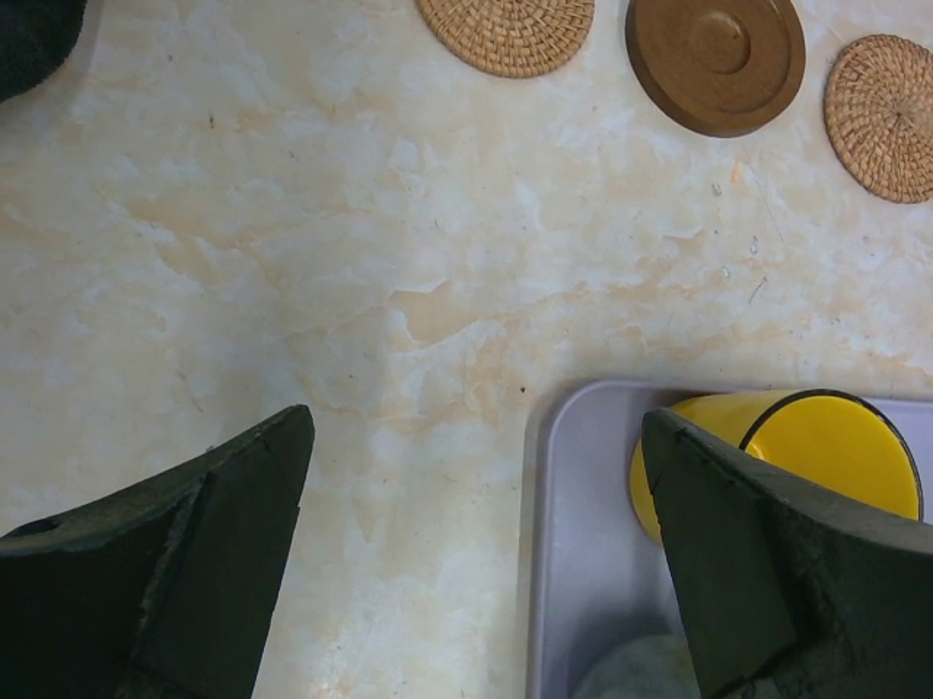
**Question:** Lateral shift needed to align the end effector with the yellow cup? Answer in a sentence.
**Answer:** Lining my fingers up with the yellow cup takes a sideways move of 15.4 cm right.

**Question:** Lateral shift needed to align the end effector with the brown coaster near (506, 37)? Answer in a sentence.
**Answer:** Lining my fingers up with the brown coaster near (506, 37) takes a sideways move of 1.4 cm right.

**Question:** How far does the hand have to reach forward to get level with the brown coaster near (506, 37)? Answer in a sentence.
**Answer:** Moving straight along its axis, the tool tip reaches the level of the brown coaster near (506, 37) after 23.3 cm.

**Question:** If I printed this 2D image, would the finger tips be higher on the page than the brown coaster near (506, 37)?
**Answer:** No.

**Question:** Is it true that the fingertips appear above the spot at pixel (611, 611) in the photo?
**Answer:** Yes.

